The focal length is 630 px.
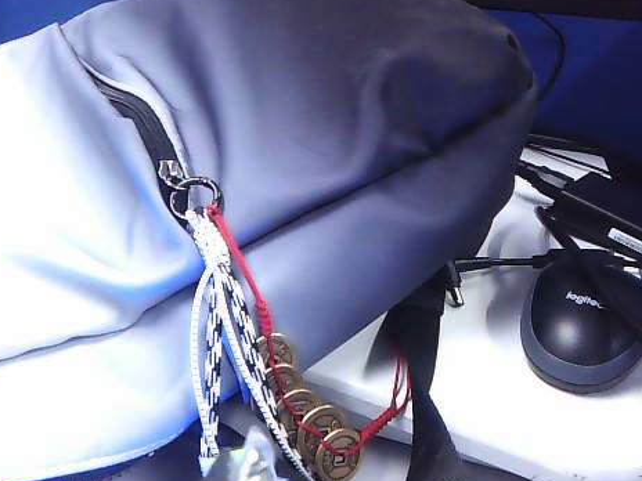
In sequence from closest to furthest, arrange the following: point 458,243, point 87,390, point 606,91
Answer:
point 87,390, point 458,243, point 606,91

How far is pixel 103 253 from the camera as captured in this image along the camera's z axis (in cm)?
27.2

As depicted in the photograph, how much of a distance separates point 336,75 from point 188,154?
0.082 m

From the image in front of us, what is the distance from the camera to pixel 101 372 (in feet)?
0.843

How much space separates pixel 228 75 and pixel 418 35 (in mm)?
96

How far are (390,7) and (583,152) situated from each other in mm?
371

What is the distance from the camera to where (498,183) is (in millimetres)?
309

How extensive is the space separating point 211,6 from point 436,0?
0.121 meters

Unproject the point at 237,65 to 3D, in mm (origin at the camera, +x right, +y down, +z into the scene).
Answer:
(-42, -89, 313)

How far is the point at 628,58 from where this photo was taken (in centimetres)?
61.0

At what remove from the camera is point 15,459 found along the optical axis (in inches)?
9.63

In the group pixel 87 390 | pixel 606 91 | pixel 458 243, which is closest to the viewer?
pixel 87 390

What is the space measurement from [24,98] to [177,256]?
0.175 meters

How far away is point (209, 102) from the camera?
12.12 inches

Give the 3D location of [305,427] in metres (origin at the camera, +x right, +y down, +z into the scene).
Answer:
(-0.007, 0.077, 0.264)

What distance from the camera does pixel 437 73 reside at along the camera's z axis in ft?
0.969

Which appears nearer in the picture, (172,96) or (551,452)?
(551,452)

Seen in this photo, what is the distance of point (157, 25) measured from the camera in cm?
34.8

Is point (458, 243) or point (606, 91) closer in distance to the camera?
point (458, 243)

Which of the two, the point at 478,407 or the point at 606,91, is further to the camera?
the point at 606,91

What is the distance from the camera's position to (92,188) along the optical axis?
0.964 ft

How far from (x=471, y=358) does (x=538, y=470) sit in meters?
0.061

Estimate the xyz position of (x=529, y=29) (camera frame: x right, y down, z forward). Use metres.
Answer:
(0.207, -0.210, 0.627)
